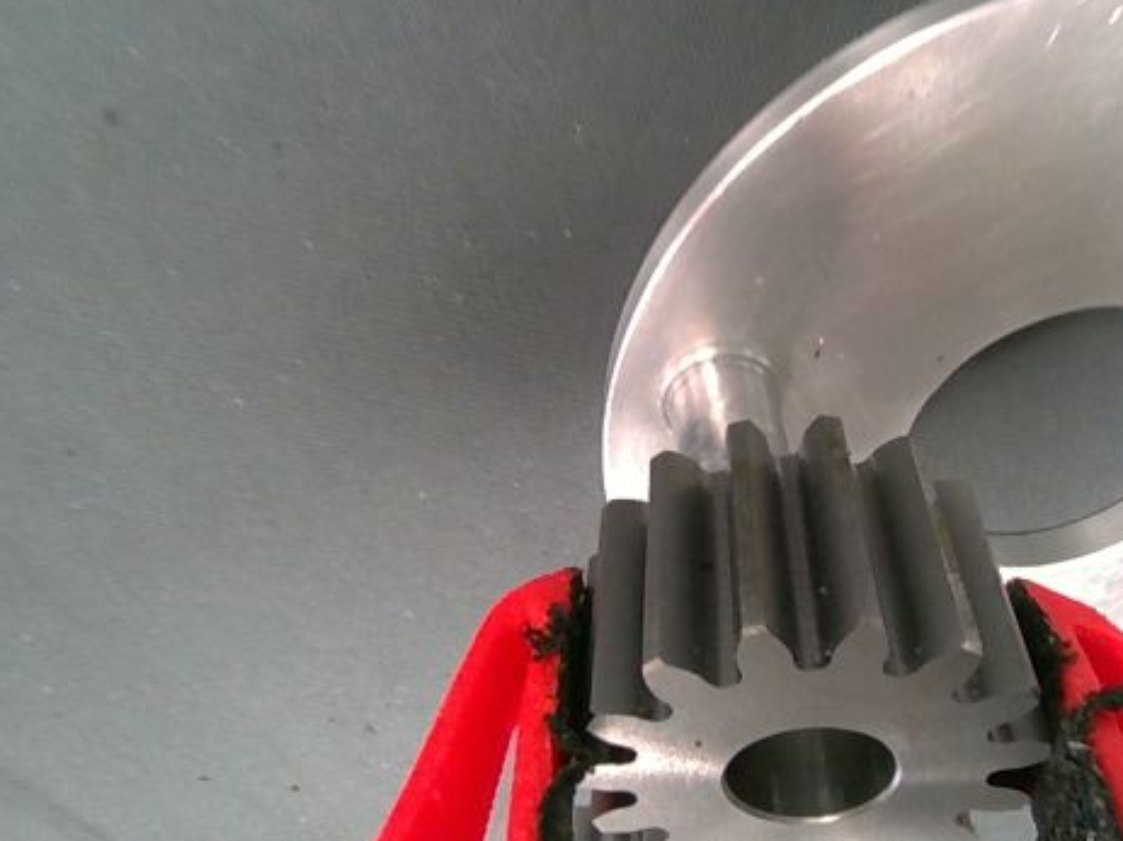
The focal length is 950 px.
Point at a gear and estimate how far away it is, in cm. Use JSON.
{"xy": [816, 687], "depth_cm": 7.5}
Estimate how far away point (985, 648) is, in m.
0.079
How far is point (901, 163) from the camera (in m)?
0.112
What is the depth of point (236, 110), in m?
0.106
